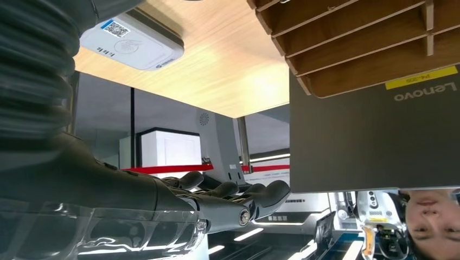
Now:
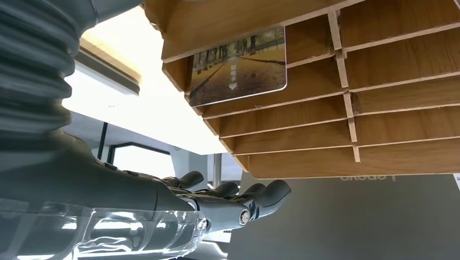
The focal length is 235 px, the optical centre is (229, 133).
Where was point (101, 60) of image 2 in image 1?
[149, 16]
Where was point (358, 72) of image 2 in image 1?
out of view
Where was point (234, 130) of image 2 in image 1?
[301, 45]
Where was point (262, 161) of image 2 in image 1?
[324, 80]
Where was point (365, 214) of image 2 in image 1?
[427, 126]
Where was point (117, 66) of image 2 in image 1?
[163, 21]
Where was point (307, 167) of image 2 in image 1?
[374, 74]
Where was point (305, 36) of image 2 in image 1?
out of view
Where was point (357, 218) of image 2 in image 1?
[419, 131]
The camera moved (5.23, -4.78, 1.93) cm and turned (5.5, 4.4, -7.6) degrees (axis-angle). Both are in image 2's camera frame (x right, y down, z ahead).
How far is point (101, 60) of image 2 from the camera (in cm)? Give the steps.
Same point in image 1: (149, 16)
Lens distortion: small
Without the rotation = (149, 16) rotated by (-5.5, -4.4, 7.6) degrees = (147, 30)
Shift in x = 147 − 101 = 46 px
Pixels from centre = 147 − 229 = -82 px
Depth = (focal length × move right − pixels from centre × move ahead) ÷ shift = (235 × 5.23 − (-82) × 1.93) ÷ 46 = (1229.05 − (-158.26)) ÷ 46 = 1387.31 ÷ 46 = 30.2 cm
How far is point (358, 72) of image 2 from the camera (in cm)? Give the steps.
Same point in image 1: out of view, so can't triangulate
Estimated depth ≈ 14.0 cm
